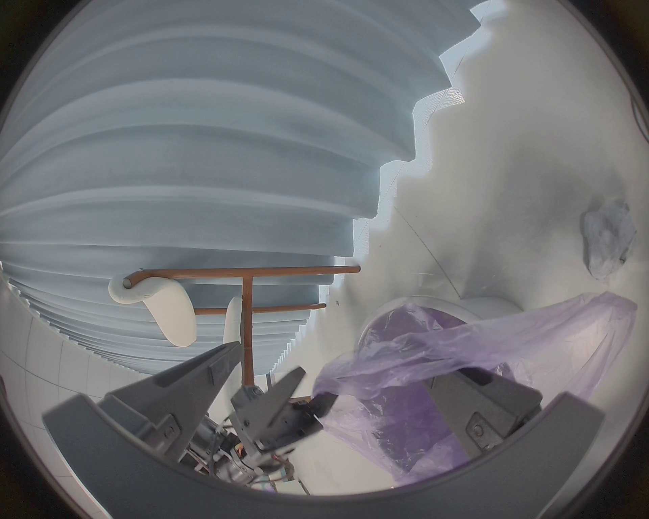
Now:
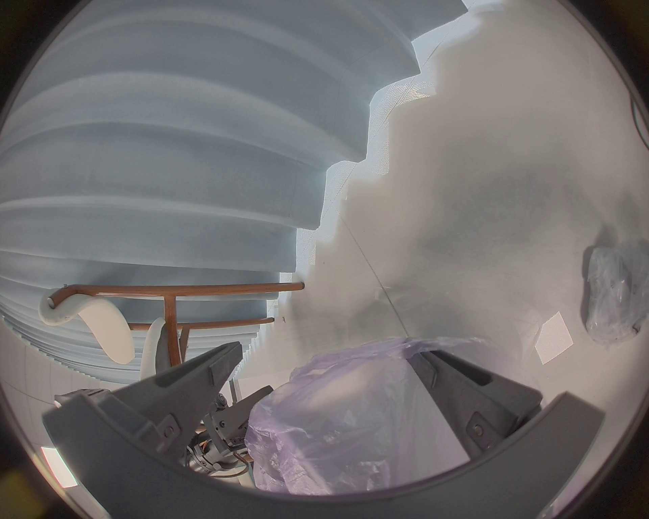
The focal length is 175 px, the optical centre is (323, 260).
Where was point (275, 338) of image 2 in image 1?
[327, 324]
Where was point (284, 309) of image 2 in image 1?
[337, 293]
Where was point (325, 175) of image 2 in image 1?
[379, 172]
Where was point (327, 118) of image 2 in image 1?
[385, 128]
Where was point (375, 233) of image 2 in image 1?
[426, 217]
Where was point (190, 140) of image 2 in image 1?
[274, 144]
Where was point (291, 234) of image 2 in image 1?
[348, 224]
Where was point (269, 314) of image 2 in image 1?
[321, 300]
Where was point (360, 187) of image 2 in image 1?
[409, 181]
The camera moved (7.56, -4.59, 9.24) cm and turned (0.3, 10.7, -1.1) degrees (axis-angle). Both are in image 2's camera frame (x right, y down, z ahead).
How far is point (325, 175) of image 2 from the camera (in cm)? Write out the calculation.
Same point in image 1: (379, 172)
Lens distortion: too large to triangulate
Depth ≈ 42.7 cm
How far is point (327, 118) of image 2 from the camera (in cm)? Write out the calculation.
Same point in image 1: (385, 128)
Lens distortion: too large to triangulate
Depth ≈ 25.0 cm
